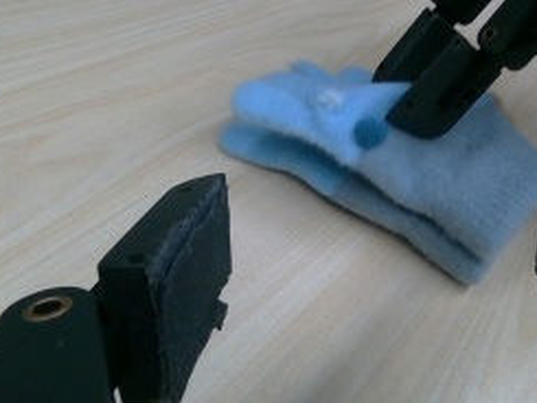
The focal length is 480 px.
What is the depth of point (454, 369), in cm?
15.8
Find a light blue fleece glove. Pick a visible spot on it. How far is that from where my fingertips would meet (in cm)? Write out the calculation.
Where the fingertips would meet: at (387, 202), depth ≈ 11.2 cm
Light blue fleece glove: at (448, 191), depth ≈ 17.4 cm
Forward = object depth - fingertip depth = 17.4 - 11.2 = 6.2 cm
Right of the fingertips ≈ 2.8 cm
Down from the fingertips ≈ 0.0 cm
Straight-line distance = sqrt(forward^2 + right^2 + down^2) = sqrt(6.2^2 + 2.8^2 + 0.0^2) = 6.8 cm
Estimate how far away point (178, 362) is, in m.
0.074
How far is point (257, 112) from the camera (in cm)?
17.9
